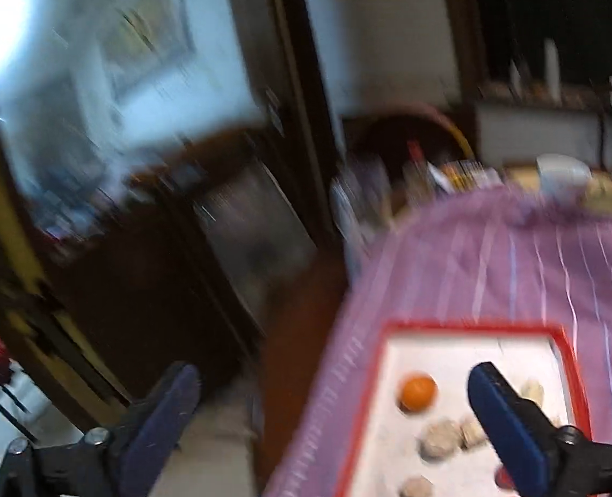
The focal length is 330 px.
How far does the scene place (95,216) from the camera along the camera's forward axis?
0.96 metres

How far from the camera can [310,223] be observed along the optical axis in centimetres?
92.7

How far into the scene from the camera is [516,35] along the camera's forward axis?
3.731 ft

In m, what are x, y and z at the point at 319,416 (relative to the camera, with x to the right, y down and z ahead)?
(0.012, 0.171, 0.306)

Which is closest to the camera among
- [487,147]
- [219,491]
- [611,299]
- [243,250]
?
[611,299]

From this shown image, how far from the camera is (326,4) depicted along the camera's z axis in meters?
1.53

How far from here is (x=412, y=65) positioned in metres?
1.49

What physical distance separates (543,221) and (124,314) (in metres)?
1.14

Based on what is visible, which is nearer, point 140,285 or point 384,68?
point 140,285

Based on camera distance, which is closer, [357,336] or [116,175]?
[357,336]

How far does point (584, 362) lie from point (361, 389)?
25.3 centimetres

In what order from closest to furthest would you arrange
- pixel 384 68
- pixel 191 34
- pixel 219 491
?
pixel 219 491 → pixel 191 34 → pixel 384 68

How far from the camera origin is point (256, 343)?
28.53 inches

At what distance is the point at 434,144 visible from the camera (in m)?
1.61

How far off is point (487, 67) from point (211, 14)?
1427mm

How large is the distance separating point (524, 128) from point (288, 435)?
5.461 feet

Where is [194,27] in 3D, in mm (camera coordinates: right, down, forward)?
(-564, -1081, 1285)

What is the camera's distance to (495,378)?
87 mm

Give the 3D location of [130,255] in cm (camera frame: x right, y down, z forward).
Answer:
(-55.0, 1.4, 93.1)

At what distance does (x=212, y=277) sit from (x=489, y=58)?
1.66 metres

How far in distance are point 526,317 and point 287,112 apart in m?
1.44

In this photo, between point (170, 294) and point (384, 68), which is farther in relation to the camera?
point (384, 68)

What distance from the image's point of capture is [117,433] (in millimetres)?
64
